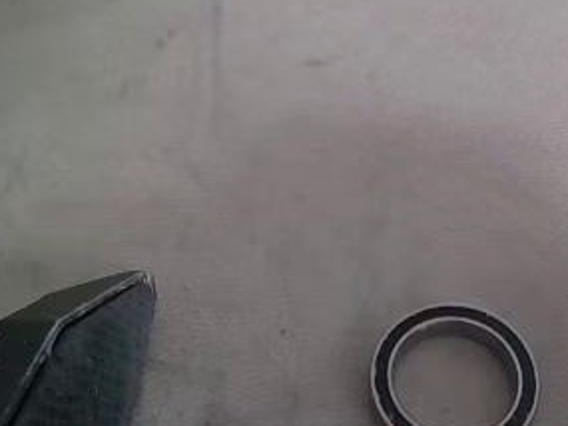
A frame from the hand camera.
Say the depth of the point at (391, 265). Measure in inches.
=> Roughly 4.2 inches from the viewpoint.
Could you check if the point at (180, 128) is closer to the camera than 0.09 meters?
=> No
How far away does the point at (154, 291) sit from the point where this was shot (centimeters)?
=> Maybe 10.1 centimeters.
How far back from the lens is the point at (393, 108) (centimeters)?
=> It's about 12.3 centimeters away.
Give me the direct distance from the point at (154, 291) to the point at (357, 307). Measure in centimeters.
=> About 2.6 centimeters.
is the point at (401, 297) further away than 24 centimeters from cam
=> No
